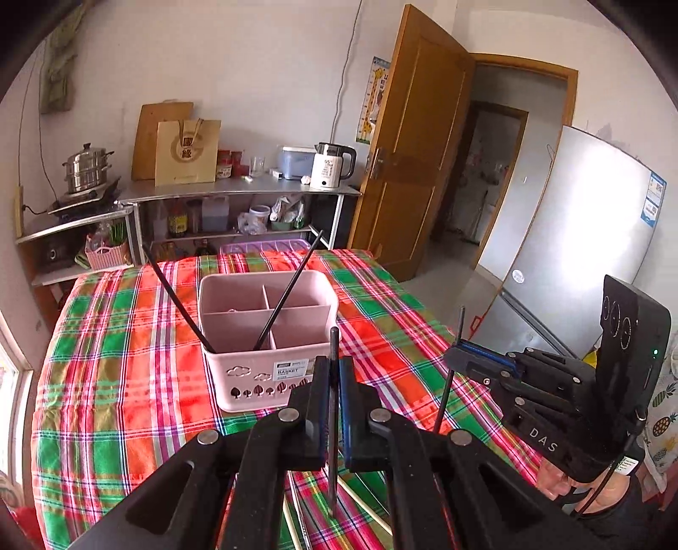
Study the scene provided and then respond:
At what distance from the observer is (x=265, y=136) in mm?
1278

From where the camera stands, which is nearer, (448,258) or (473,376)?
(473,376)

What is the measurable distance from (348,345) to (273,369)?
0.178 metres

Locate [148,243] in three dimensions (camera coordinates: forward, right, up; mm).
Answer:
(1049, -948, 265)

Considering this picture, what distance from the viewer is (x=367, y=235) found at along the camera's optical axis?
1.536 m

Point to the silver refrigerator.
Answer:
(584, 237)

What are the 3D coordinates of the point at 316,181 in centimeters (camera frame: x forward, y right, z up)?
(118.9, -9.7, 56.4)

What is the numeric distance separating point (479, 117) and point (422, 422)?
3.695 m

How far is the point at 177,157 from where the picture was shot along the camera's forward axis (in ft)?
2.971

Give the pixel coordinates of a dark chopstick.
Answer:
(333, 465)

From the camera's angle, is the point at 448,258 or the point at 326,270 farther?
the point at 448,258

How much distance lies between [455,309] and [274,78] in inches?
82.21

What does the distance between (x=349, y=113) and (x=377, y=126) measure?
452 mm

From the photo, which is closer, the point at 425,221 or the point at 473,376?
the point at 473,376

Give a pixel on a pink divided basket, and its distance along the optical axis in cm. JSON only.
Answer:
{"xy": [262, 372], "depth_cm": 26.1}

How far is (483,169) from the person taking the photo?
3043 mm

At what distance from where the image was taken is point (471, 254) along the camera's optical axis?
3168mm

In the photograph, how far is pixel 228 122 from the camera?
1.124m

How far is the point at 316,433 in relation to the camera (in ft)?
0.242

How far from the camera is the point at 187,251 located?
4.459 feet
